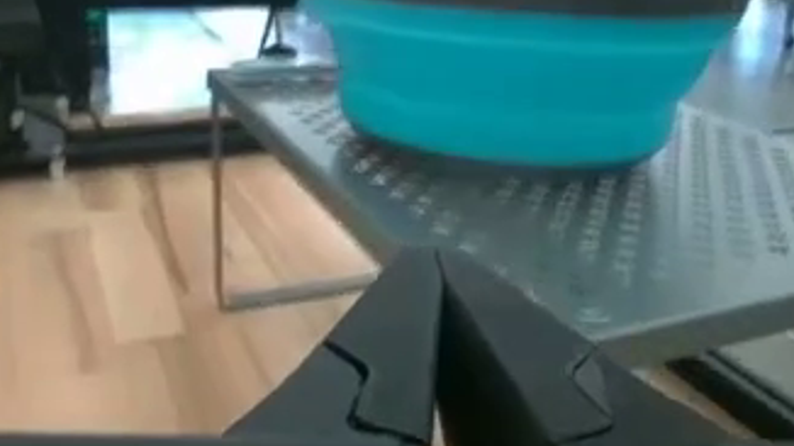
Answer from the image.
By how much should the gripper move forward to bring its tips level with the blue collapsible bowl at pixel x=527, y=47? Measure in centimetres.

15.1

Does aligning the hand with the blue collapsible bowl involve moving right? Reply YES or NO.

YES

